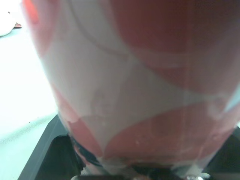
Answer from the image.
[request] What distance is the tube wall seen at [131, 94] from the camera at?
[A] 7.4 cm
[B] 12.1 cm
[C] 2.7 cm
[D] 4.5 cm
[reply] [D]
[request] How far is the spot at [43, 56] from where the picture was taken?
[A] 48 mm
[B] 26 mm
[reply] [A]
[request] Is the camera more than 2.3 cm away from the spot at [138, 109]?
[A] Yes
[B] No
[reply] [A]
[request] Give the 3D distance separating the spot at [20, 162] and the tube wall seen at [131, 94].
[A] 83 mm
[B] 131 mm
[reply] [A]
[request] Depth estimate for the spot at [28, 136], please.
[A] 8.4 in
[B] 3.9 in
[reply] [B]
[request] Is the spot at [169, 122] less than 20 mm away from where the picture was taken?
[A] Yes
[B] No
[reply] [B]
